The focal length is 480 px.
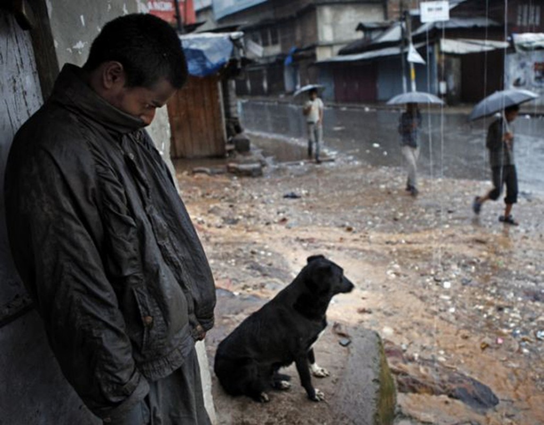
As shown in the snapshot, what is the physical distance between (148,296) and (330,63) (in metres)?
31.3

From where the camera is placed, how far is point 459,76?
2233cm

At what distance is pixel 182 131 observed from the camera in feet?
43.4

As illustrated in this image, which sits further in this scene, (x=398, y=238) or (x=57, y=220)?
(x=398, y=238)

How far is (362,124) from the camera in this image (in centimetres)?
1955

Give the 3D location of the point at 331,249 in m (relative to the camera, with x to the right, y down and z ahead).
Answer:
(0.80, 0.51, 6.55)

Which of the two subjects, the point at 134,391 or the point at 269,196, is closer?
the point at 134,391

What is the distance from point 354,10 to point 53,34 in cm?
3555

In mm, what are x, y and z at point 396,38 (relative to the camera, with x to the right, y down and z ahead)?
(6517, -9140, 25328)

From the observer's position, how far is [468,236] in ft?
22.4

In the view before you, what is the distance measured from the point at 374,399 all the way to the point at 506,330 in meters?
2.17

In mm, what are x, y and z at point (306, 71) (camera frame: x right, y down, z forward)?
(2496, -10237, 35125)

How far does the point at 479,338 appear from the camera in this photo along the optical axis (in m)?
4.39

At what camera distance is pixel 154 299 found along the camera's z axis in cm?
143

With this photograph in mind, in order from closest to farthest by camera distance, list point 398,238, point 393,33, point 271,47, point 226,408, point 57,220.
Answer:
point 57,220 < point 226,408 < point 398,238 < point 393,33 < point 271,47

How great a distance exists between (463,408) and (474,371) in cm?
57

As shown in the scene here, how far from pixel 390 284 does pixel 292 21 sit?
1389 inches

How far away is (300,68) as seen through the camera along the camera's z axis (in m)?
35.9

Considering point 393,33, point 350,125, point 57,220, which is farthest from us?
point 393,33

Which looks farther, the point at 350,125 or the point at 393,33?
the point at 393,33

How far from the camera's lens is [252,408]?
9.41ft

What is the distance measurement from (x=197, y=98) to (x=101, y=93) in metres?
12.1

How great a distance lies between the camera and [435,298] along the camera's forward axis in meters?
5.14
